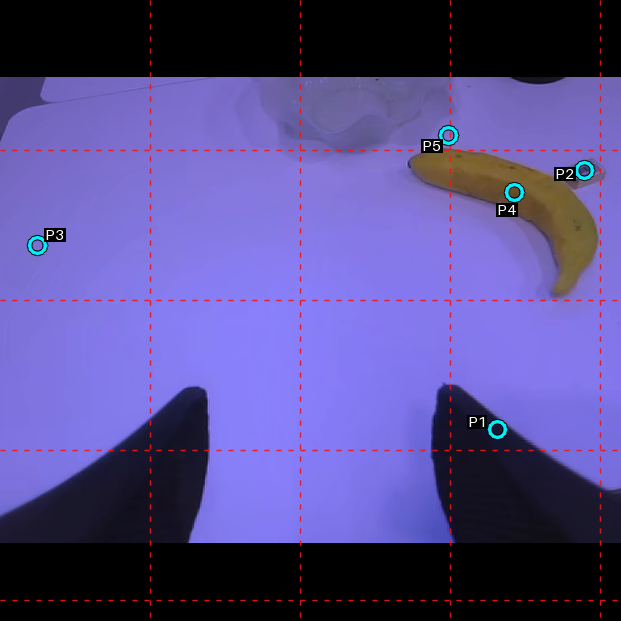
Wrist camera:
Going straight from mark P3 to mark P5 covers 0.44 meters.
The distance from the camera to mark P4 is 0.43 meters.
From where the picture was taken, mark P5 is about 0.52 meters away.
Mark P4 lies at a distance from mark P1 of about 0.38 meters.
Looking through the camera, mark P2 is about 0.46 meters away.
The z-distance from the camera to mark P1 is 0.09 meters.
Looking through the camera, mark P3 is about 0.48 meters away.
